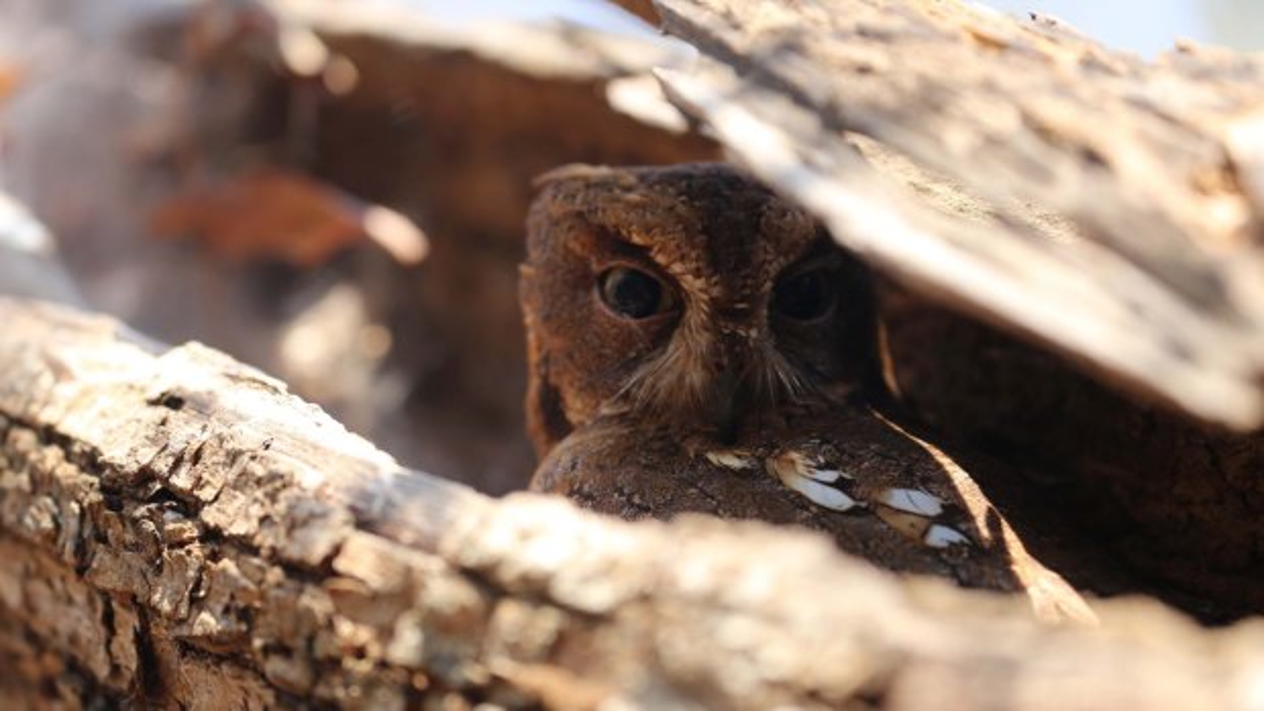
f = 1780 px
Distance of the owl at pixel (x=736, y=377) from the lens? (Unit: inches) 11.7 inches
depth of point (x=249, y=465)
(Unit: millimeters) 253 millimeters
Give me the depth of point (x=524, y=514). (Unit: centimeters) 23.0 centimeters
